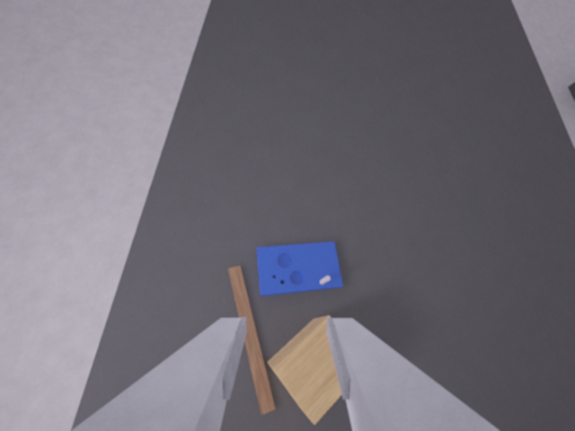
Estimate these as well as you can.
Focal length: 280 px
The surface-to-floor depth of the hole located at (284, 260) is 4 mm.
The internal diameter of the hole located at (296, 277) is 22 mm.
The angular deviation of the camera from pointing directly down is 25°.
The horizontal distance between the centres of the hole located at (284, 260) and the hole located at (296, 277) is 34 mm.
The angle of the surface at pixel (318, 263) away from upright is 90°.
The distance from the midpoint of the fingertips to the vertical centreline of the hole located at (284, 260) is 118 mm.
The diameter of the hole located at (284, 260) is 25 mm.
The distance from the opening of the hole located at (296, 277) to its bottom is 6 mm.
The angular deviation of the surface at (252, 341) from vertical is 90°.
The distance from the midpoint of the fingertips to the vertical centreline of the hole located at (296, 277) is 104 mm.
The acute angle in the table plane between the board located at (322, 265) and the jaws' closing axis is 7°.
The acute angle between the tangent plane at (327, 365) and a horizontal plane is 0°.
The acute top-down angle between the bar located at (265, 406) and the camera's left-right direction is 73°.
